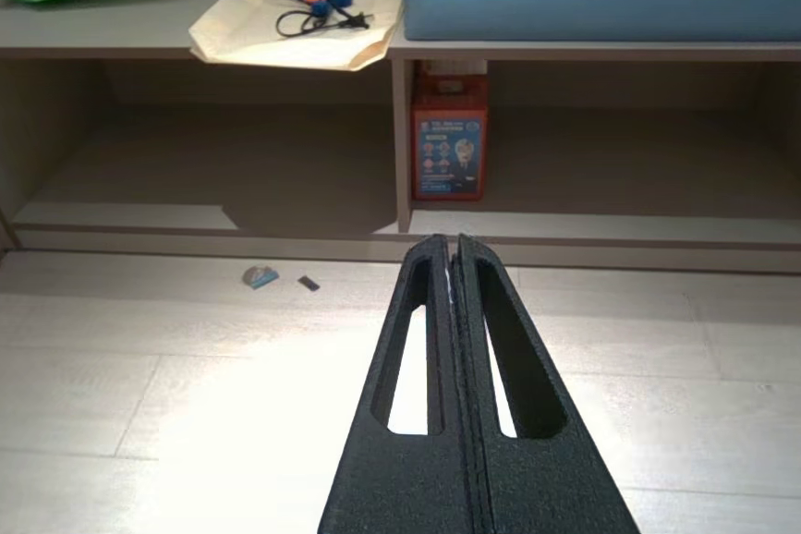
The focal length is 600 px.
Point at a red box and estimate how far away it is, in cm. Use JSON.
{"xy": [451, 97], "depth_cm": 109.2}
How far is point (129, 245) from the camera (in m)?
1.173
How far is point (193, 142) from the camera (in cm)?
135.3
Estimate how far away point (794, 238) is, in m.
1.070
